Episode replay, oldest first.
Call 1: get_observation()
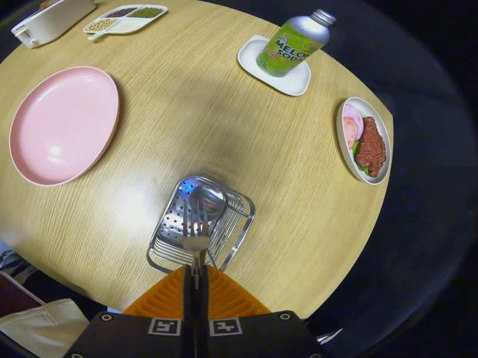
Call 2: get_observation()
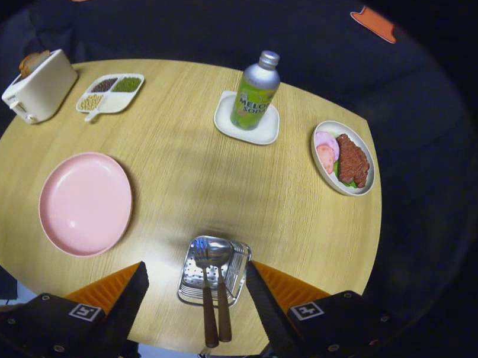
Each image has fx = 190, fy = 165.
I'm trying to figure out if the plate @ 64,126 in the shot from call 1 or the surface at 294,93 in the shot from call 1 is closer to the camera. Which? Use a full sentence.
For the plate @ 64,126 in the shot from call 1 versus the surface at 294,93 in the shot from call 1, closer to the camera is the plate @ 64,126 in the shot from call 1.
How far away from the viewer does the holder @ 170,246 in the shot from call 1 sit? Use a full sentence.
The scene depth at the holder @ 170,246 in the shot from call 1 is 9.1 inches.
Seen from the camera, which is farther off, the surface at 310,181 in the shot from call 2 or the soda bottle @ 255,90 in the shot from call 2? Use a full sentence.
In terms of distance to the camera, between the surface at 310,181 in the shot from call 2 and the soda bottle @ 255,90 in the shot from call 2 the larger belongs to the surface at 310,181 in the shot from call 2.
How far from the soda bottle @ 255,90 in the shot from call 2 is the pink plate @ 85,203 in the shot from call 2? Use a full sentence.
The 3D distance between the pink plate @ 85,203 in the shot from call 2 and the soda bottle @ 255,90 in the shot from call 2 comes to 14.2 inches.
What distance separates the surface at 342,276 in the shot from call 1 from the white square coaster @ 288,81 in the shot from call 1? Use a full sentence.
The distance from the surface at 342,276 in the shot from call 1 to the white square coaster @ 288,81 in the shot from call 1 is 18.5 inches.
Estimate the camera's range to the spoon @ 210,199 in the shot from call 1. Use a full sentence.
From where the picture was taken, the spoon @ 210,199 in the shot from call 1 is about 9.6 inches away.
